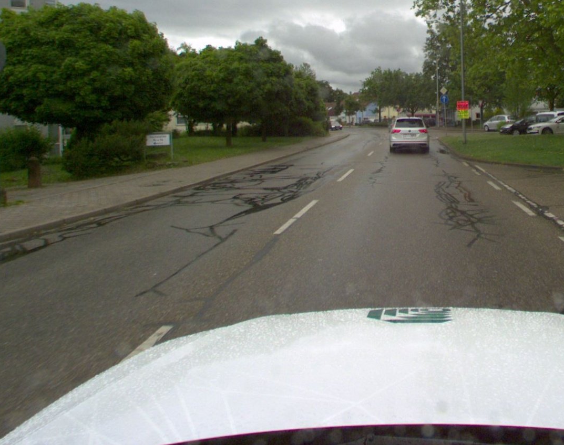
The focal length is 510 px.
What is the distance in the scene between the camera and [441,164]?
16.4 m

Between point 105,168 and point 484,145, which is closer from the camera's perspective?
point 105,168

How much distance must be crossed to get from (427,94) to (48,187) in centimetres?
5830

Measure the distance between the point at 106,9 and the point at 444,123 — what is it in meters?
49.1

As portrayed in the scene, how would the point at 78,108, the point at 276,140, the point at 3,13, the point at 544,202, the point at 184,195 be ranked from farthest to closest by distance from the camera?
the point at 276,140 → the point at 3,13 → the point at 78,108 → the point at 184,195 → the point at 544,202

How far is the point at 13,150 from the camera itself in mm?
23945

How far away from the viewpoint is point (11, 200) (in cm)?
1202

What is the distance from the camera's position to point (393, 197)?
10.0 metres

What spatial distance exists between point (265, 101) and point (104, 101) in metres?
9.93

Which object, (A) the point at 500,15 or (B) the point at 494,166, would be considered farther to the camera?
(A) the point at 500,15

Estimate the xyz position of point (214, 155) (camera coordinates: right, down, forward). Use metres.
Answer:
(-2.63, -2.85, 22.54)

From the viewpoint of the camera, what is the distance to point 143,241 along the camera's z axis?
7.88 metres

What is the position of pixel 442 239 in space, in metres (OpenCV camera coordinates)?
(2.11, 0.24, 6.56)

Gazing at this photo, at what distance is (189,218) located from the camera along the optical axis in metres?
9.33

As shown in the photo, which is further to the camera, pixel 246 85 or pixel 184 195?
pixel 246 85

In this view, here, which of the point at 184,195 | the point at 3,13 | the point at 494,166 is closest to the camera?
the point at 184,195

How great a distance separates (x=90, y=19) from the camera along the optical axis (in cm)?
1868

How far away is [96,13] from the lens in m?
19.0

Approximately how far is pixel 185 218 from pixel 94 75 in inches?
440

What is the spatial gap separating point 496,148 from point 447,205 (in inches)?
485

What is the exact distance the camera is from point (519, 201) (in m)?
8.99

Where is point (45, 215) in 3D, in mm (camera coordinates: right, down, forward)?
(-3965, -235, 10355)

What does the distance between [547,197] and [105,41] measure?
52.2ft
